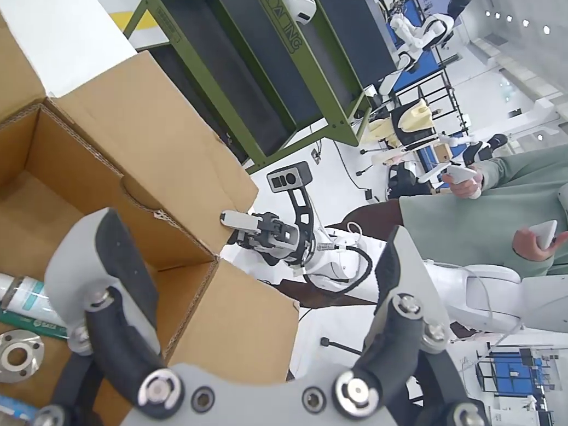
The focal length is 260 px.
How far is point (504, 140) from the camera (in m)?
3.16
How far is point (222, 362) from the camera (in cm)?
26.7
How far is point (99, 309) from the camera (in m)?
0.07
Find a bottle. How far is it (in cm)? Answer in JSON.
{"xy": [22, 296], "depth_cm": 27.1}
